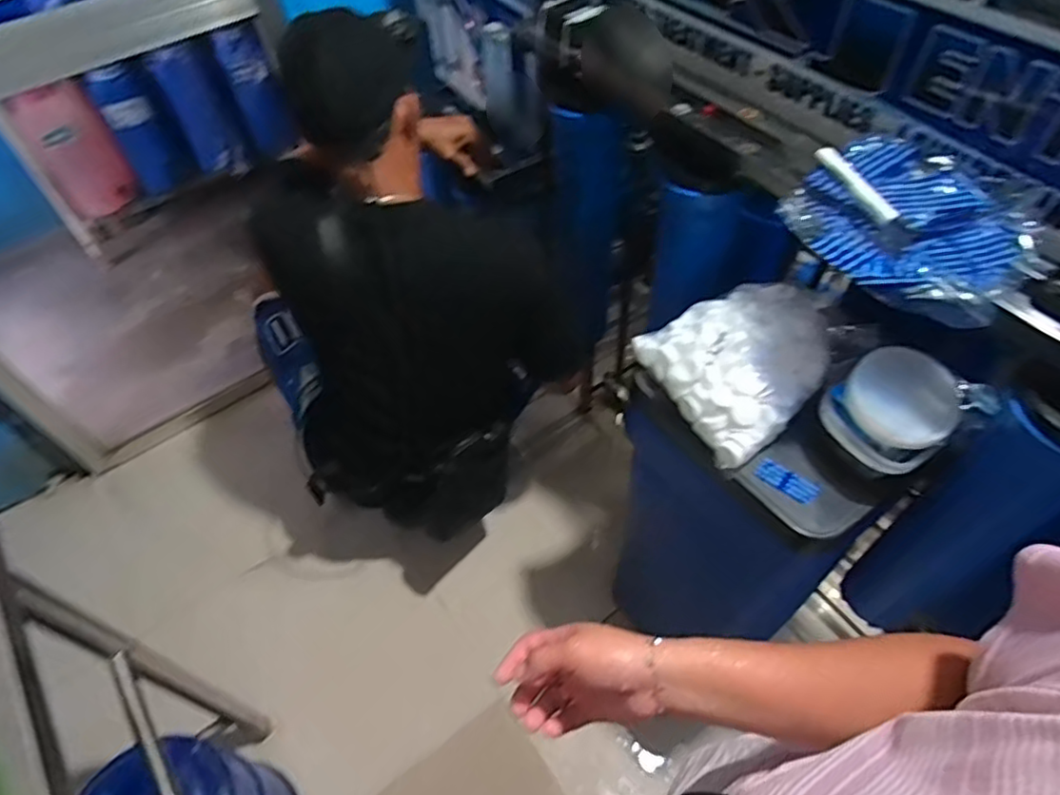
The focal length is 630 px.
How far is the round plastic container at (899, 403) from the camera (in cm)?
70.6
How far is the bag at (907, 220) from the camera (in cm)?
61.6
